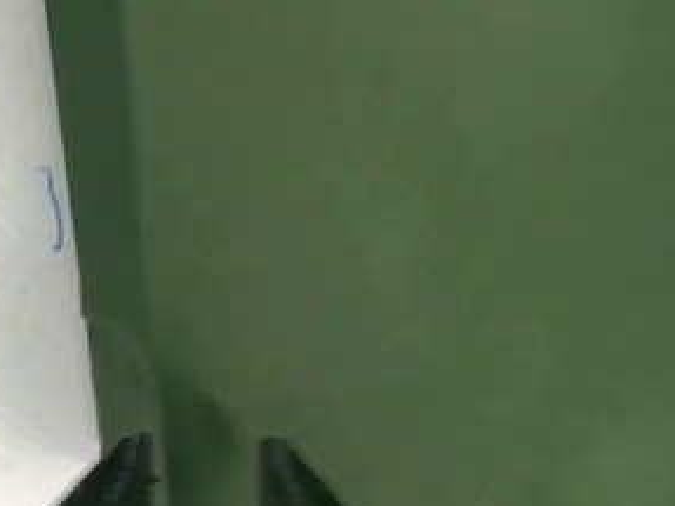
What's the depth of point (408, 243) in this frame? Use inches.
7.8
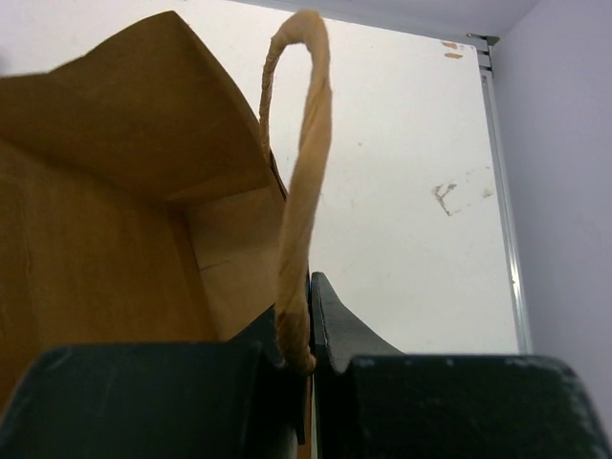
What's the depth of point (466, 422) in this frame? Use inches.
1.2
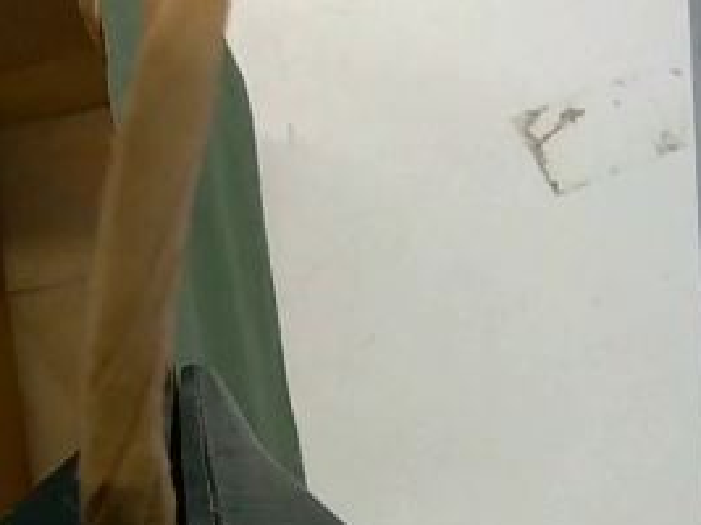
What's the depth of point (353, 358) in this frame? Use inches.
18.4
